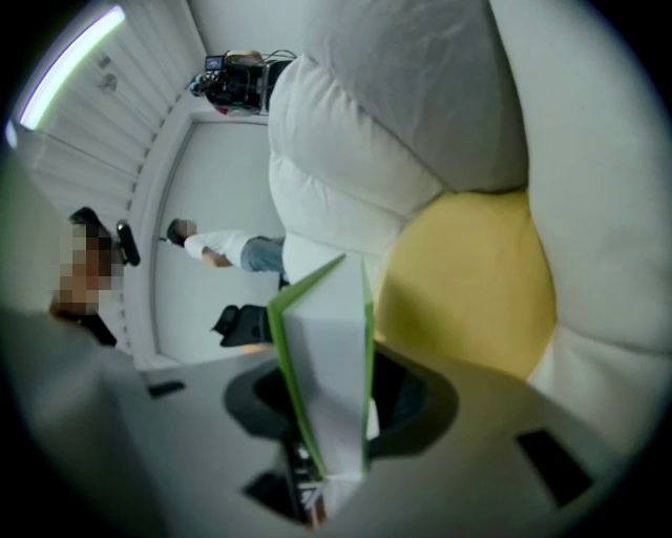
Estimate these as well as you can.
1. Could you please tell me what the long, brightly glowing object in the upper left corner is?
It is a strip light.
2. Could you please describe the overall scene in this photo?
This is a sideways, fisheye view of a bright indoor space with pale walls and a strip light. A large, puffy white item with a round yellow middle fills much of the right side, and a green-edged object with white inner faces stands in front of the gripper. People and some dark equipment can be seen in the background.
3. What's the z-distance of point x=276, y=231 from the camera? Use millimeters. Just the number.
1525
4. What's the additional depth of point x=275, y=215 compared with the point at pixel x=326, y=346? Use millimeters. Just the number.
1447
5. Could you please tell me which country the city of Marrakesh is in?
Marrakesh is in Morocco.
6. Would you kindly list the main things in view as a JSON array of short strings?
["puffy white item with a yellow middle", "green-edged object with white inner faces", "people", "strip light", "dark equipment", "pale walls", "gripper"]
